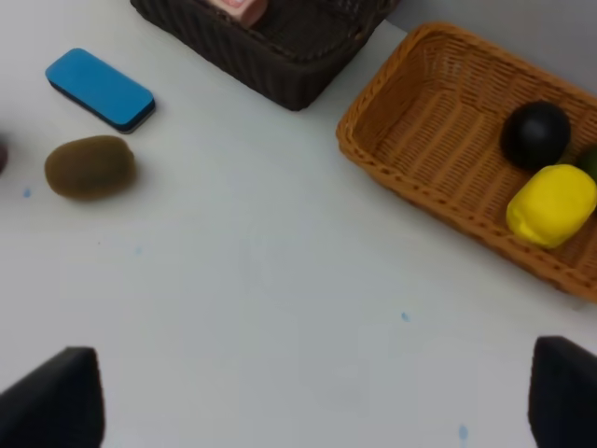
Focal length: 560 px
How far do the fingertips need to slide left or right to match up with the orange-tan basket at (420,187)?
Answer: Best guess: 10.1 centimeters right.
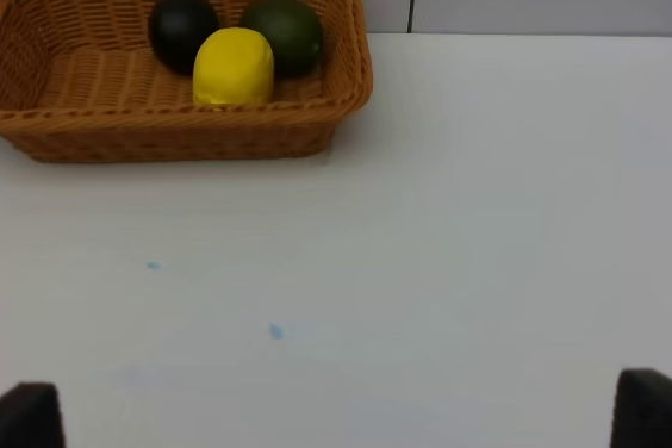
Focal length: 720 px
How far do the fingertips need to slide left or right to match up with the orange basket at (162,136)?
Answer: Best guess: 11.1 centimeters left.
